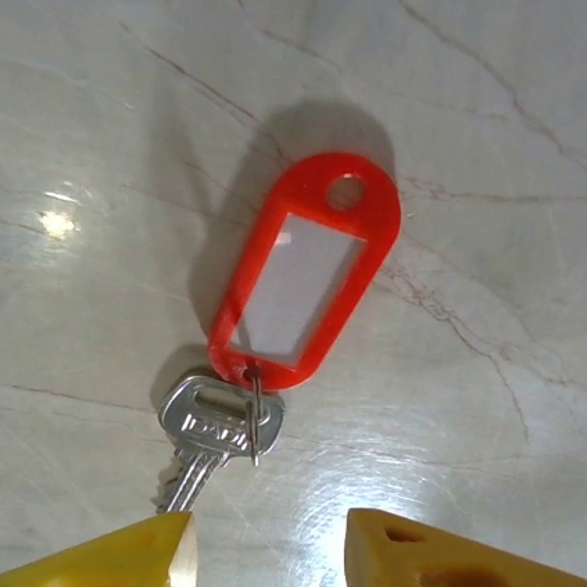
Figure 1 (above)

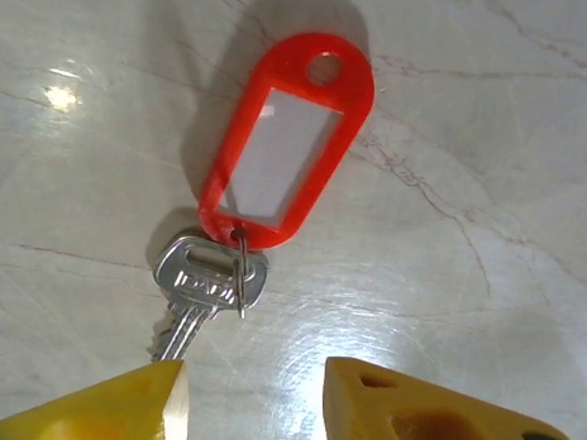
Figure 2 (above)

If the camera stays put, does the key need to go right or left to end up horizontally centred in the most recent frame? right
